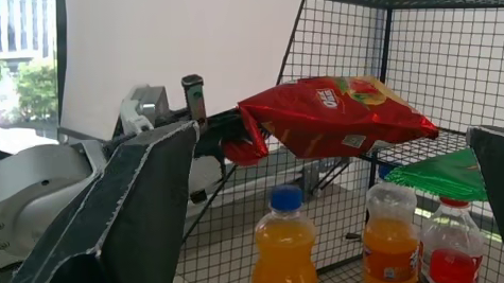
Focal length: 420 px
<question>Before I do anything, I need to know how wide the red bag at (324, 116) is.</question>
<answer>0.066 m.</answer>
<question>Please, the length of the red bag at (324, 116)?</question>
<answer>0.132 m.</answer>
